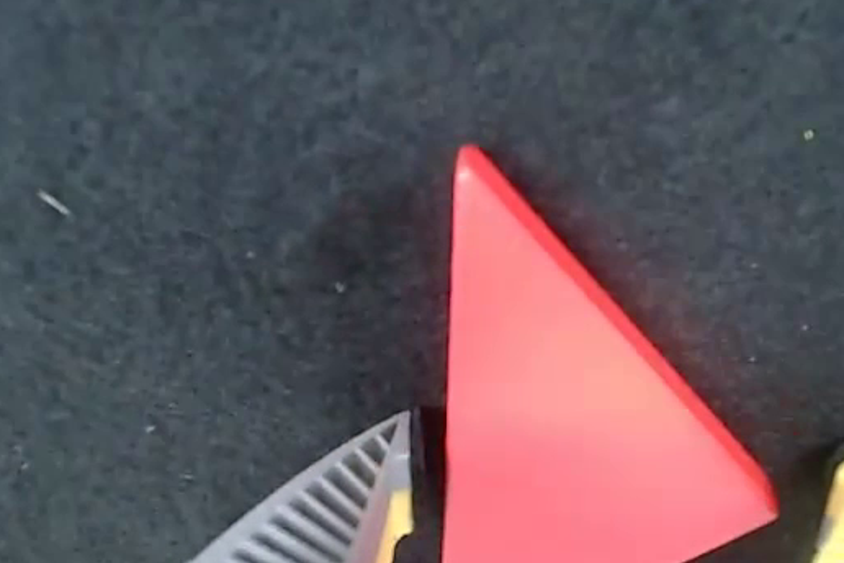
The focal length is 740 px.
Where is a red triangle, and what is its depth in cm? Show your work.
Location: (594, 473)
Edges: (448, 408), (715, 417)
Apparent size = sqrt((715 - 448)**2 + (417 - 408)**2) = 267 px
Actual size ~ 3.8 cm
Depth = focal length * actual size / apparent size = 740 * 3.8 / 267 = 10.5 cm
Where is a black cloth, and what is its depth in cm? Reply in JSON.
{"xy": [753, 126], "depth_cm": 8.5}
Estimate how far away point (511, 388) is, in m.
0.107
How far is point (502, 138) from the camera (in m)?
0.090
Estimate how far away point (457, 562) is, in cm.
12.4
